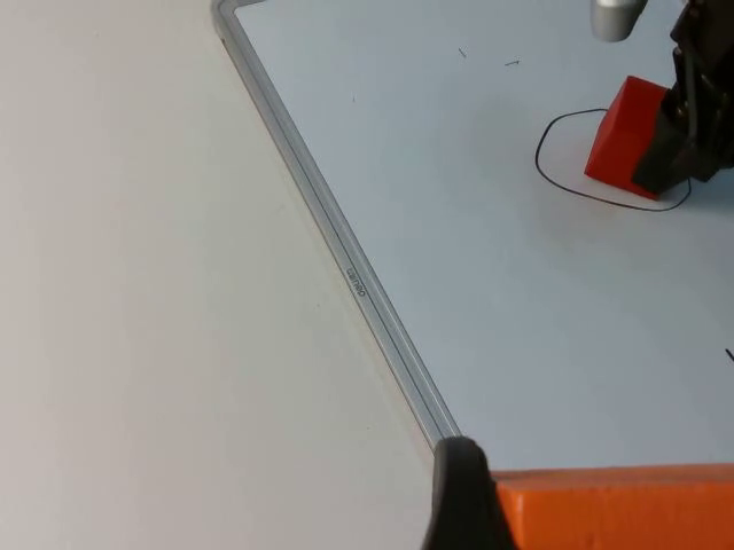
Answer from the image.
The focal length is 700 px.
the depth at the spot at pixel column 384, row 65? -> about 53.9 cm
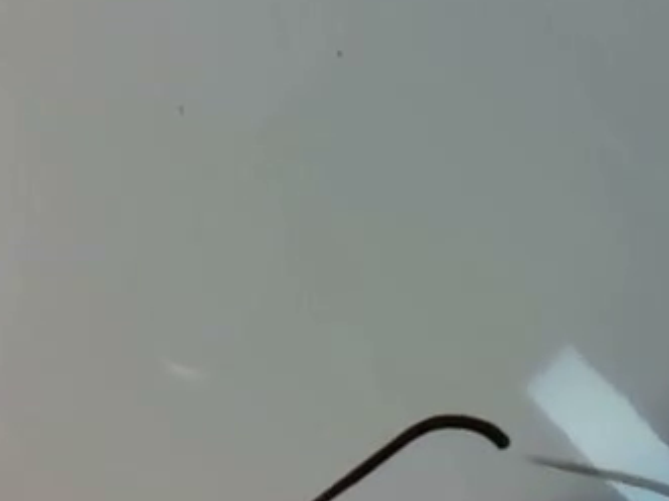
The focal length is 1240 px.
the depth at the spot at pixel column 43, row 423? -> about 18.8 cm
